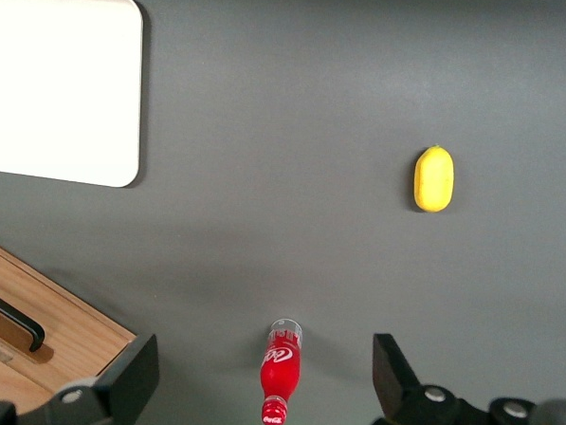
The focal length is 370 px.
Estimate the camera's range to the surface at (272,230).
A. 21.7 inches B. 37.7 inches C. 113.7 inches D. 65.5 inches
A. 21.7 inches
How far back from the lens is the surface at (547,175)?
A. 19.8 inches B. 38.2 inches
A. 19.8 inches
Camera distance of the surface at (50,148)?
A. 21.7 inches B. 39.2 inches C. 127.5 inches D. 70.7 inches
A. 21.7 inches
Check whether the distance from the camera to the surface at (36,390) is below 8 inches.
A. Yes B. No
B. No
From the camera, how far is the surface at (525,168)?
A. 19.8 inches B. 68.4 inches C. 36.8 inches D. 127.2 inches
A. 19.8 inches
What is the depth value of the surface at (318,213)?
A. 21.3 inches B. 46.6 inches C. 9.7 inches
A. 21.3 inches
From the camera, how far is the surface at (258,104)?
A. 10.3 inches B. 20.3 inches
B. 20.3 inches
